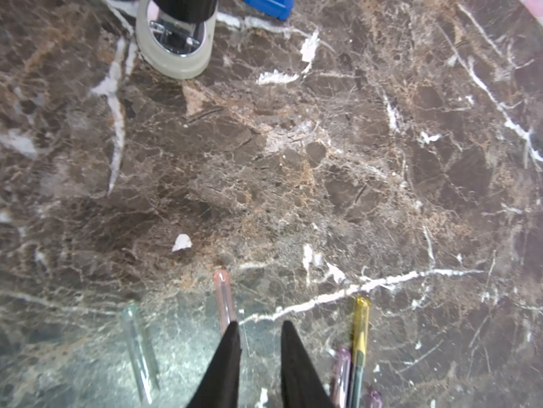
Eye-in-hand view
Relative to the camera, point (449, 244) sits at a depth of 231mm.
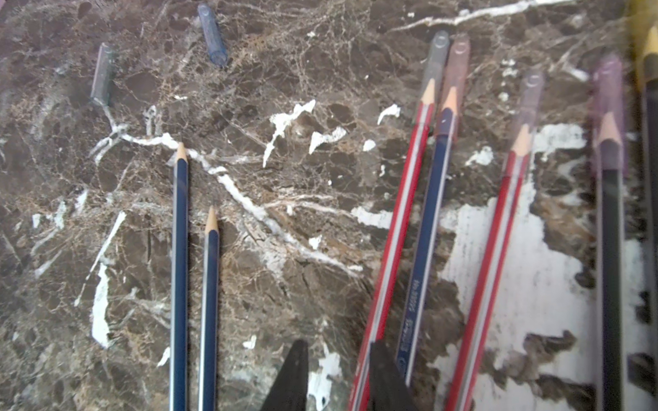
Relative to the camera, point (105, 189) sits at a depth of 184mm.
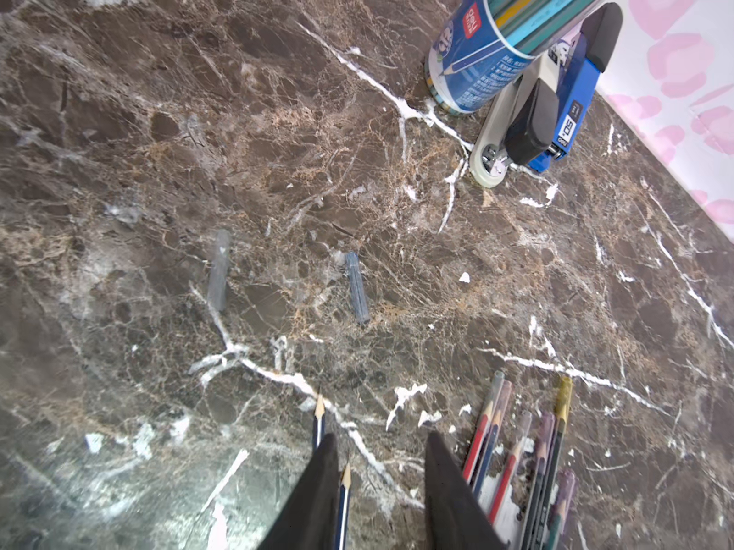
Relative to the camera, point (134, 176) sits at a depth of 192mm.
